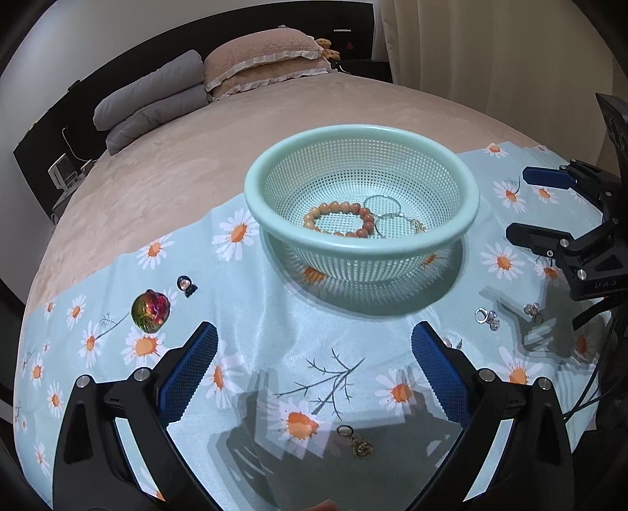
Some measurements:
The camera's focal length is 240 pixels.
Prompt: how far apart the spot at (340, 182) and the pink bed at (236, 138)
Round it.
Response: The distance is about 32 cm.

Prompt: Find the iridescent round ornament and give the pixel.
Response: (151, 311)

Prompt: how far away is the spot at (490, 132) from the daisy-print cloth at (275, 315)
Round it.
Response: It's about 62 cm.

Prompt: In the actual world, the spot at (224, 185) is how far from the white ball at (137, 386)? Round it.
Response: No white ball in view, so I can't say.

